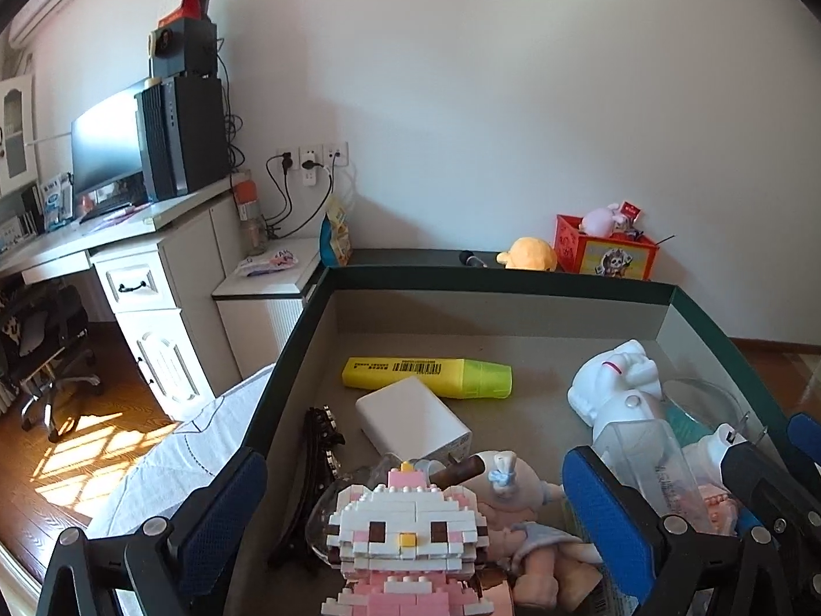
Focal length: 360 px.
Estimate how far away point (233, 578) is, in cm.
9.4
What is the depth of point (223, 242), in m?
0.976
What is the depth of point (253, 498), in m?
0.093
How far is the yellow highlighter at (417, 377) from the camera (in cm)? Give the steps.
Real size ≈ 10.3 cm
Edge pixels: (341, 376), (512, 379)
Size in pixels = √((512 - 341)² + (379 - 376)²) = 171 px
Distance from the camera = focal length · real size / size in pixels = 360 · 10.3 / 171 = 21.7 cm
